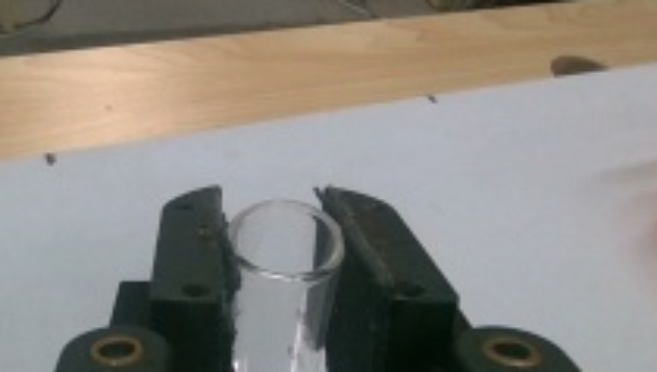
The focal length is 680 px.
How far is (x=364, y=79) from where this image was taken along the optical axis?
41.1 cm

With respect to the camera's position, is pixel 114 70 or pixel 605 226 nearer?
pixel 605 226

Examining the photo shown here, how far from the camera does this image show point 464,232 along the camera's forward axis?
307mm

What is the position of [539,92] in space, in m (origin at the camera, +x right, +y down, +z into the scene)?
(0.113, -0.051, 0.406)

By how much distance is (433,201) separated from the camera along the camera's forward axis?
1.038ft

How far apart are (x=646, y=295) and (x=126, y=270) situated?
21.5 cm

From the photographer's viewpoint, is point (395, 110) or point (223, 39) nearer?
point (395, 110)

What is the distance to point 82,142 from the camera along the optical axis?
312mm

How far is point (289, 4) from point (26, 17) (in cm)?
66.7

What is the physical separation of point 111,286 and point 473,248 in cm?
15.3

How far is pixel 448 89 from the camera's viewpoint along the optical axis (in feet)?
1.397

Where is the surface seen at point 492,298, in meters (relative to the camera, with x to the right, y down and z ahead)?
(0.064, 0.045, 0.283)

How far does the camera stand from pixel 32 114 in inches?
12.45

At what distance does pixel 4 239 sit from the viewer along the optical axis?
236 mm

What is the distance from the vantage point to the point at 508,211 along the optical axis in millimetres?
325

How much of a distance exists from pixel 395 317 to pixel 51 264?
0.188 metres

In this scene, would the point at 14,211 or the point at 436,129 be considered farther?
the point at 436,129
